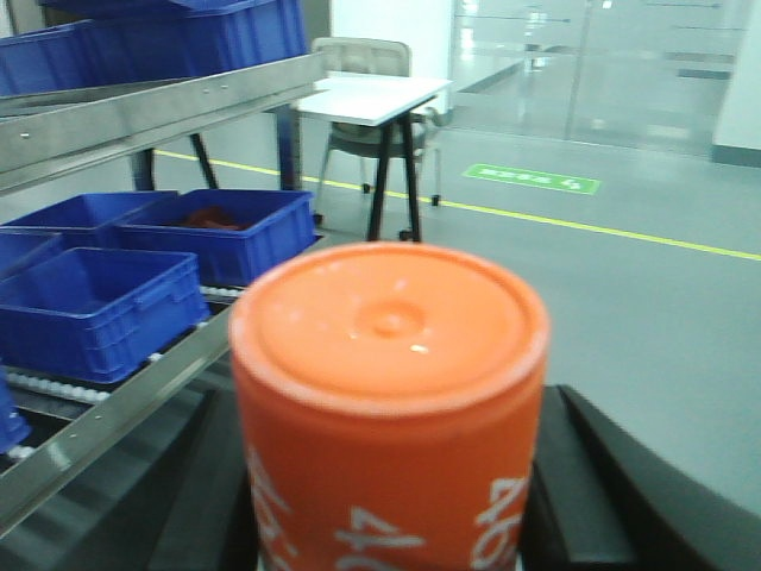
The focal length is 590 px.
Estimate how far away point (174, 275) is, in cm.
133.0
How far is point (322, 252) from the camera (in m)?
0.101
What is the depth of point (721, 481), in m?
1.454
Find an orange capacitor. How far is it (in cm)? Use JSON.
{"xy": [389, 394], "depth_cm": 7.4}
